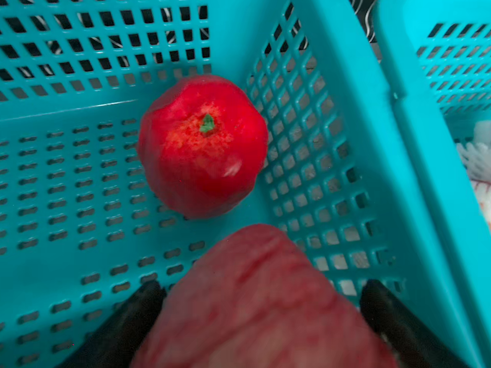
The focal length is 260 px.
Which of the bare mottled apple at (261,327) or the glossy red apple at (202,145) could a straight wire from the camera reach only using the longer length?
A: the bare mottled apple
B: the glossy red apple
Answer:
B: the glossy red apple
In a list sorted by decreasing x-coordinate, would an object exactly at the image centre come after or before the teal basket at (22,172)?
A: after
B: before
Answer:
B: before
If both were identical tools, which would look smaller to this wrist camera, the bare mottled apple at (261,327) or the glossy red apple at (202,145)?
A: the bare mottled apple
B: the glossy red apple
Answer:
B: the glossy red apple
